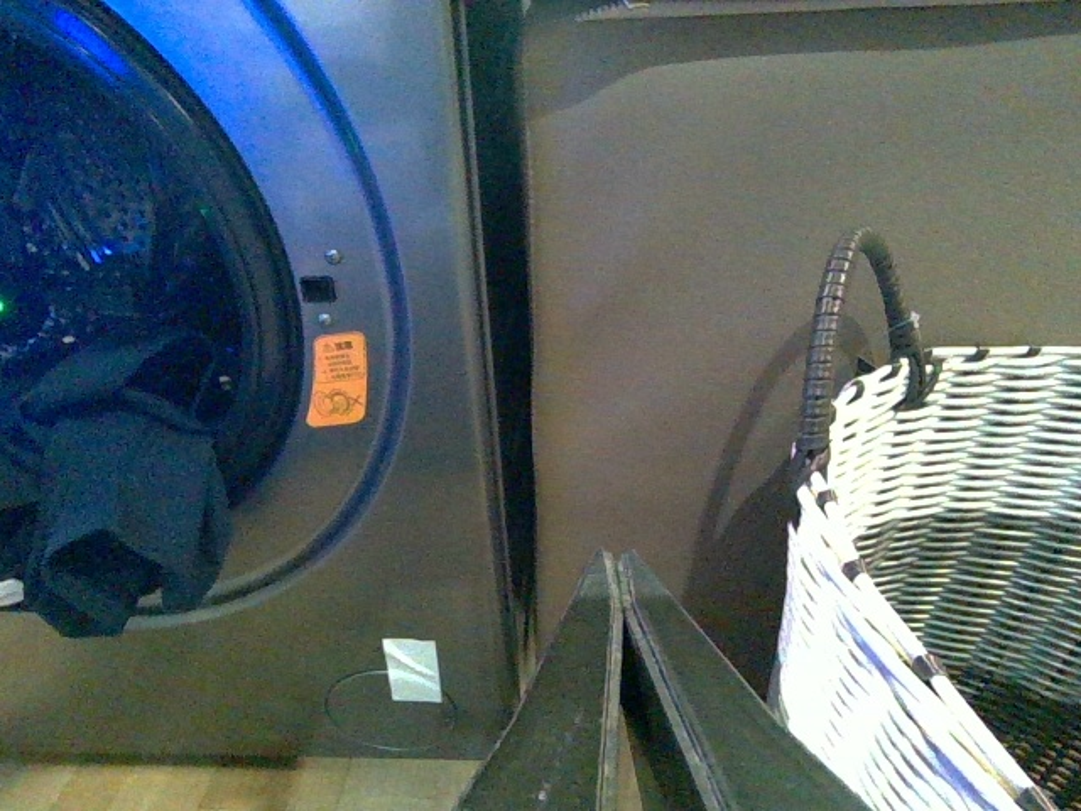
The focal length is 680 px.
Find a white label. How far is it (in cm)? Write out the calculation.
Location: (411, 658)
Edge pixels: (387, 670), (438, 670)
Apparent span = 438 − 387 = 51 px
True span ≈ 4.0 cm
Distance from the camera = focal length × true span ÷ apparent span = 680 × 4.0 ÷ 51 = 53.3 cm
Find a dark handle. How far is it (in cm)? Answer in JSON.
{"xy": [816, 418], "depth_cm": 25.9}
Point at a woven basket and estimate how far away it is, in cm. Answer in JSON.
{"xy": [936, 536], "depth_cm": 44.4}
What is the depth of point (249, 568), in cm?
47.7
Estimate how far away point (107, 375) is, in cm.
41.1
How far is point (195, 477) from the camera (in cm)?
40.9
